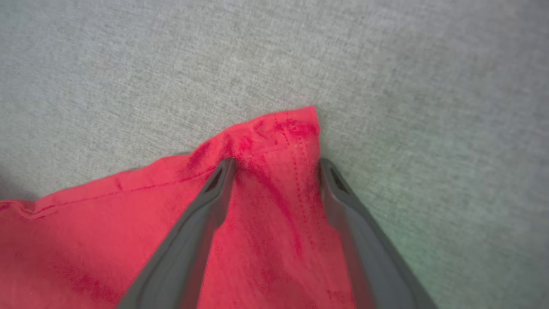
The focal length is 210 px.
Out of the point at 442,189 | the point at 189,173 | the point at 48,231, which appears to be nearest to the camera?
the point at 442,189

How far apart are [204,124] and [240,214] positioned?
0.048m

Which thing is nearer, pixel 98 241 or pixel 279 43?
pixel 279 43

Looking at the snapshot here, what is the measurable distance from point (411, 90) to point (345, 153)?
0.120 ft

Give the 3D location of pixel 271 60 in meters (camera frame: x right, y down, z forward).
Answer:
(-0.001, -0.041, 0.094)

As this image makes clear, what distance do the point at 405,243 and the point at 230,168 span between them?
0.083m

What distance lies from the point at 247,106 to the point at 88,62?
0.097 metres

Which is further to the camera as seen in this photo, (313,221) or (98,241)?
(98,241)

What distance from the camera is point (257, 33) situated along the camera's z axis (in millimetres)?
94

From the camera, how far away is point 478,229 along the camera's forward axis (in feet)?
0.271

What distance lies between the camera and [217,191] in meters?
0.082

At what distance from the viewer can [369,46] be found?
0.086 metres

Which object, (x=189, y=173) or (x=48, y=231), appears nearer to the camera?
(x=189, y=173)

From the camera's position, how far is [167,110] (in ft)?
0.343

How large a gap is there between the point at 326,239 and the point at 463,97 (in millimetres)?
82

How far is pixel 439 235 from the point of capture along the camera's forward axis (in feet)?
0.280

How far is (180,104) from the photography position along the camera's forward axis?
10.3 cm

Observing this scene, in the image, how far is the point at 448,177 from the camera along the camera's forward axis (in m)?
0.083

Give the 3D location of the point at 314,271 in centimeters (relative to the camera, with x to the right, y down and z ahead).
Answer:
(1.9, 5.7, 9.8)

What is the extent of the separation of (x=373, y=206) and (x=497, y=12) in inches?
3.65

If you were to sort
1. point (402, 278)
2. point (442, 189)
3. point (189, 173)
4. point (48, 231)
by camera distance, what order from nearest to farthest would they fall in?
1. point (402, 278)
2. point (442, 189)
3. point (189, 173)
4. point (48, 231)

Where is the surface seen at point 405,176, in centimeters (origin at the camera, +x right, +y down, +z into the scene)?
(5.5, 1.0, 8.6)

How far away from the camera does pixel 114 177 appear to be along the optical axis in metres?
0.114
